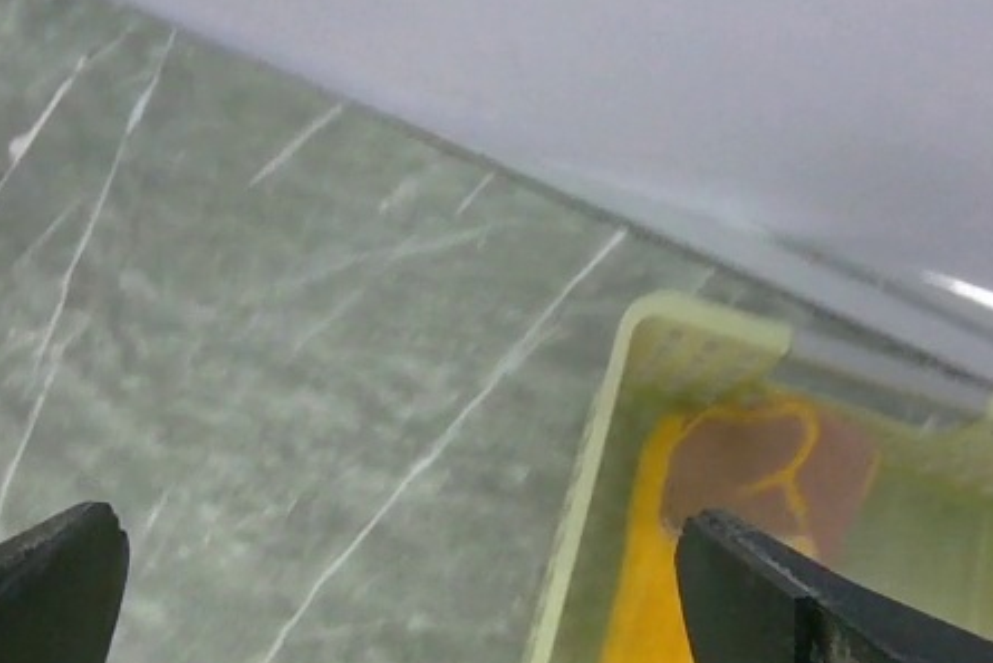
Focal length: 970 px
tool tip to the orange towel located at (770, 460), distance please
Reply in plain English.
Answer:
Distance is 255 mm.
